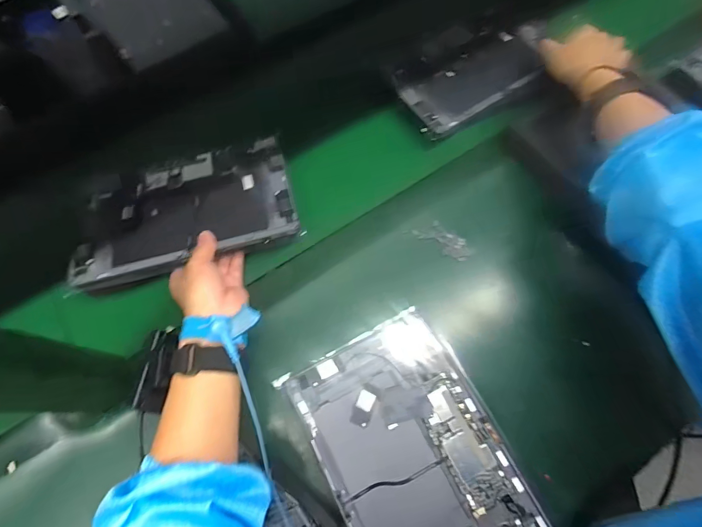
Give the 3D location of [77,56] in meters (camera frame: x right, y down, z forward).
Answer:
(-0.400, -0.302, 0.540)

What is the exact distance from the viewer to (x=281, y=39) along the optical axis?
1.973ft

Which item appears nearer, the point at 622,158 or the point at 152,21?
the point at 622,158

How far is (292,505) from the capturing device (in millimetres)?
345

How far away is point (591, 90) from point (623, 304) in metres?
0.24

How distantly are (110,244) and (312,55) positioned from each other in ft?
1.42

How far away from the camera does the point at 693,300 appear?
272 mm

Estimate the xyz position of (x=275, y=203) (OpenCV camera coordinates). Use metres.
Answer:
(-0.091, -0.072, 0.445)

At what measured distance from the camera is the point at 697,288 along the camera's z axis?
0.27m

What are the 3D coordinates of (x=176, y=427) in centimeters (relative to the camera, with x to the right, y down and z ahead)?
(-13.8, 13.0, 29.2)

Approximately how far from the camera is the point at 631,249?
0.34 m

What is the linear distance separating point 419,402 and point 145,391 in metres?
0.25

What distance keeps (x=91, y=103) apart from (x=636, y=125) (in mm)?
696

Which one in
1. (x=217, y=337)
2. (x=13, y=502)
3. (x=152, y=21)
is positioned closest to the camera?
(x=217, y=337)

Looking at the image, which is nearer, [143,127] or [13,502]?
[13,502]

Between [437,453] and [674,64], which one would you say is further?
[674,64]

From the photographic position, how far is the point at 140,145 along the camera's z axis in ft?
1.89

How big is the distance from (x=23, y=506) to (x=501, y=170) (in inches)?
25.25

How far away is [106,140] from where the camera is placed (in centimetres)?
55.4

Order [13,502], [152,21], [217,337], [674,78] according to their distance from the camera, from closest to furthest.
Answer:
[217,337] < [13,502] < [674,78] < [152,21]

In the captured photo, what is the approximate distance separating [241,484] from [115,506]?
0.266 ft

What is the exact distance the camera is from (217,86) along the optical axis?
0.61m

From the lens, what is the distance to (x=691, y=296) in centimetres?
27.3
